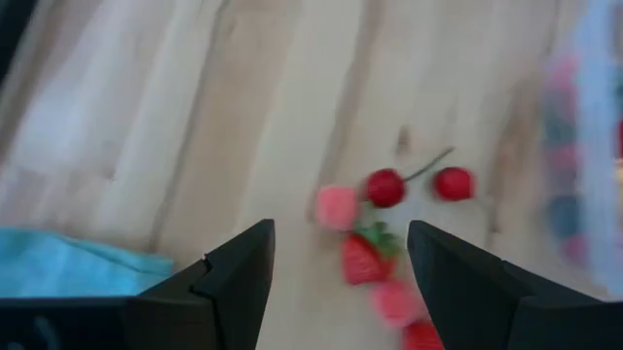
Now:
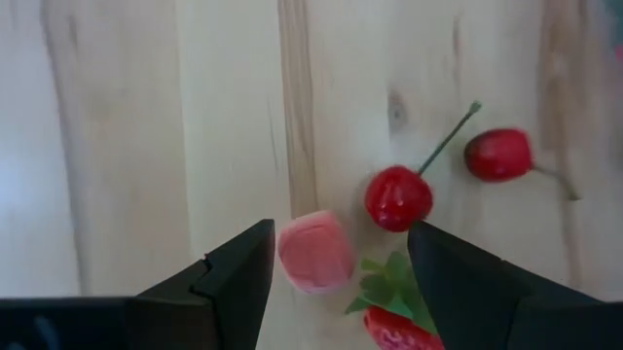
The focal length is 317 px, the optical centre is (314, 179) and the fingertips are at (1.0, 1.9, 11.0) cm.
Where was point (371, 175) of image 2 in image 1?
[374, 171]
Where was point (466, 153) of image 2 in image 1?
[434, 176]
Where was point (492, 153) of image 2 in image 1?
[448, 180]
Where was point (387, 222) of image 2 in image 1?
[376, 198]
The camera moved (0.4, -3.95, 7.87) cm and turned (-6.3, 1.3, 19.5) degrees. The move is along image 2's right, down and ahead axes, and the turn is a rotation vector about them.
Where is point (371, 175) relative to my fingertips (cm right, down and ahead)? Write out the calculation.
Same point in image 1: (374, 171)
Lens distortion: small
Without the rotation = (374, 171) rotated by (6.3, -1.3, -19.5) degrees = (355, 118)
Shift in y = 118 − 175 = -57 px
Pixels from centre = 118 − 179 = -61 px
Depth = (focal length × move down − pixels from centre × move ahead) ÷ shift = (317 × (-3.95) − (-61) × 7.87) ÷ (-57) = (-1252.15 − (-480.07)) ÷ (-57) = -772.08 ÷ (-57) = 13.5 cm
Right of the camera = (x − centre x) × depth ÷ focal length = (371 − 314) × 13.5 ÷ 317 = 2.4 cm
Down from the camera = (y − centre y) × depth ÷ focal length = (175 − 179) × 13.5 ÷ 317 = -0.2 cm
From the fingertips = (right, down, depth) − fingertips = (2.4, -0.2, 13.5) − (1.0, 1.9, 11.0) = (1.4, -2.1, 2.5) cm
Between the fingers? no
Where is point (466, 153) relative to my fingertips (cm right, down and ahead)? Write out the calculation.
Same point in image 1: (434, 176)
Lens distortion: small
Without the rotation = (434, 176) rotated by (6.3, -1.3, -19.5) degrees = (414, 103)
Shift in x = 414 − 466 = -52 px
Pixels from centre = 414 − 314 = 100 px
Depth = (focal length × move right − pixels from centre × move ahead) ÷ shift = (317 × 0.4 − 100 × 7.87) ÷ (-52) = (126.8 − 787) ÷ (-52) = -660.2 ÷ (-52) = 12.7 cm
Right of the camera = (x − centre x) × depth ÷ focal length = (466 − 314) × 12.7 ÷ 317 = 6.1 cm
Down from the camera = (y − centre y) × depth ÷ focal length = (153 − 179) × 12.7 ÷ 317 = -1.0 cm
From the fingertips = (right, down, depth) − fingertips = (6.1, -1.0, 12.7) − (1.0, 1.9, 11.0) = (5.1, -2.9, 1.7) cm
Between the fingers? no
